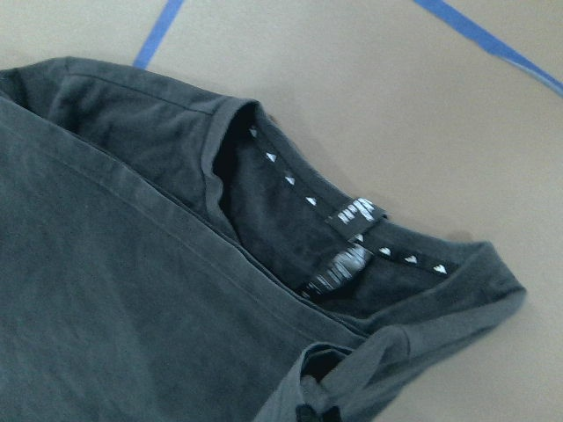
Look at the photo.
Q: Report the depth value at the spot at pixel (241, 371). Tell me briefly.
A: The camera is 29.1 cm from the spot at pixel (241, 371).
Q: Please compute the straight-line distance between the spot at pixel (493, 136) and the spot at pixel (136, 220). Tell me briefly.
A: Straight line: 25.0 cm.
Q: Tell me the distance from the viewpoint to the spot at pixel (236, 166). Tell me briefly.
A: I'd say 28.5 cm.
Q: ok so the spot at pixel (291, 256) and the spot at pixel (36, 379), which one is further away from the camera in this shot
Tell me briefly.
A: Looks like the spot at pixel (36, 379).
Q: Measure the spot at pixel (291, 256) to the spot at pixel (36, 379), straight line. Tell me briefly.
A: Somewhere around 23.3 cm.
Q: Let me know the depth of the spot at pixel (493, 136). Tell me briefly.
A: That's 25.8 cm.
